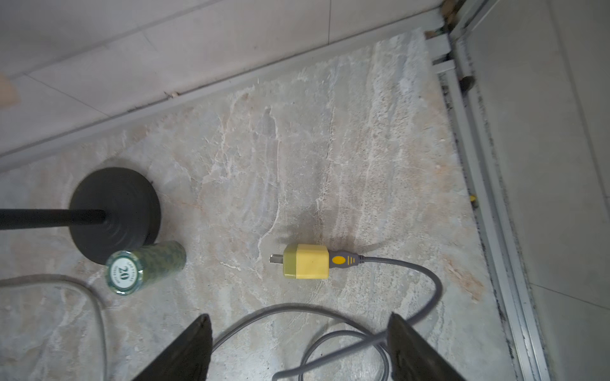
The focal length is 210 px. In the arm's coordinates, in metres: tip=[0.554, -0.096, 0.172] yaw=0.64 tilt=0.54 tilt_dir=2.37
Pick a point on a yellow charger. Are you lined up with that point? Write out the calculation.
Yellow charger: at (307, 261)
Where the gripper would land: (307, 266)
Offset right in the picture ≈ 0.000 m
Offset up in the picture ≈ 0.004 m
Picture right, in the arm's axes = (cos(yaw), sin(yaw)) = (cos(0.64), sin(0.64)) = (0.802, 0.597)
Picture up, in the arm's axes = (-sin(yaw), cos(yaw)) = (-0.597, 0.802)
Move = offset right · picture right + offset up · picture up = 0.000 · (0.802, 0.597) + 0.004 · (-0.597, 0.802) = (-0.002, 0.003) m
Target = tip + move = (0.554, -0.096) + (-0.002, 0.003) = (0.552, -0.093) m
Distance to move = √((-0.002)² + 0.003²) = 0.004 m
Lined up (within 0.02 m)? 0.004 < 0.02, so yes
